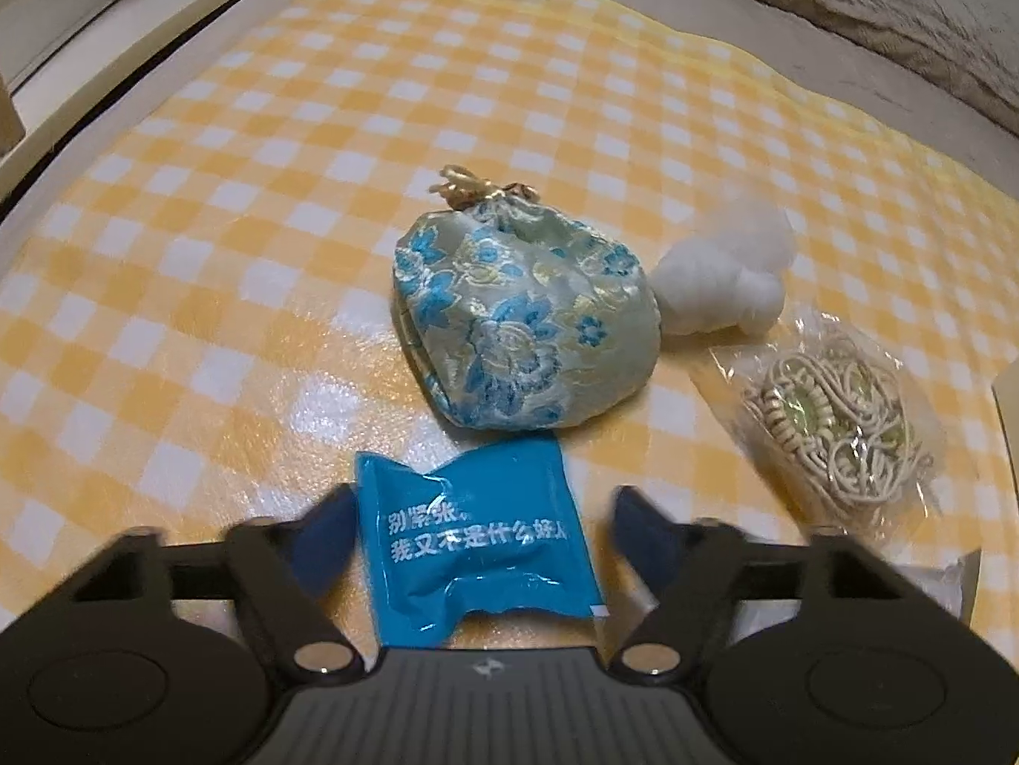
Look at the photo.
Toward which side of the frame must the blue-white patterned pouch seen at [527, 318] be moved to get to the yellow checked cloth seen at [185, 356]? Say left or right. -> Left.
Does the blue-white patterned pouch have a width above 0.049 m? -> Yes.
